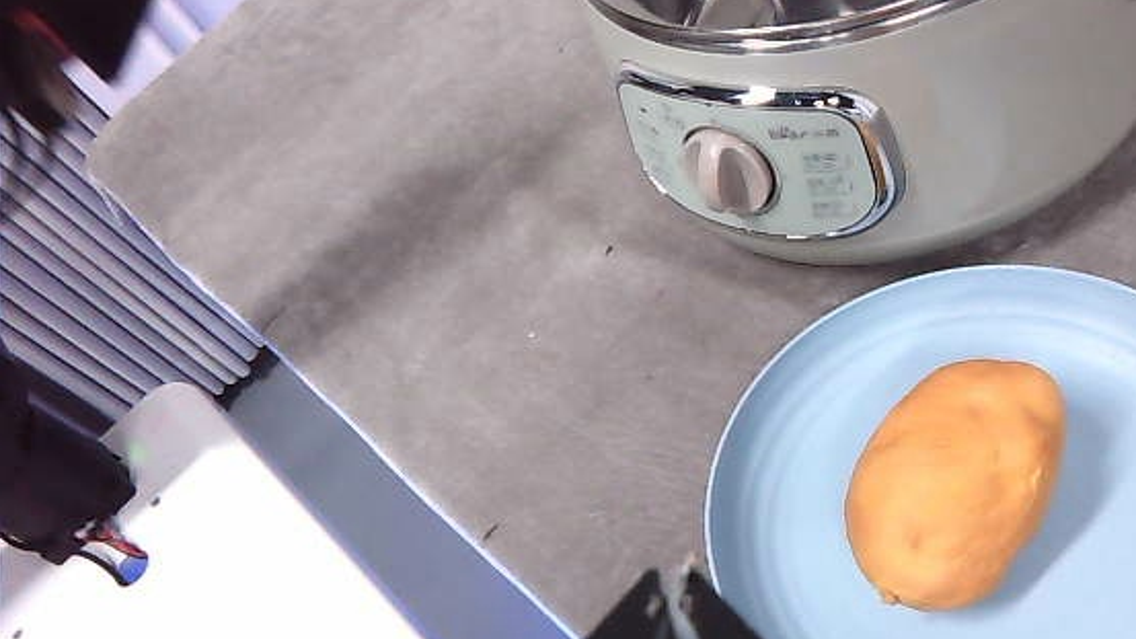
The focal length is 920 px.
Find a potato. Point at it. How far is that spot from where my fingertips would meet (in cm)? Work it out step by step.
Where the fingertips would meet: pixel (670, 593), depth ≈ 13.4 cm
Potato: pixel (954, 477), depth ≈ 29.6 cm
Ahead = object depth - fingertip depth = 29.6 - 13.4 = 16.2 cm
Right of the fingertips ≈ 9.0 cm
Down from the fingertips ≈ -0.6 cm
Distance = sqrt(ahead^2 + right^2 + down^2) = sqrt(16.2^2 + 9.0^2 + (-0.6)^2) = 18.5 cm
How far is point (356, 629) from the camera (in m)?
0.414
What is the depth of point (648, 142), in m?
0.383
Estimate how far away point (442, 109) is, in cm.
58.4
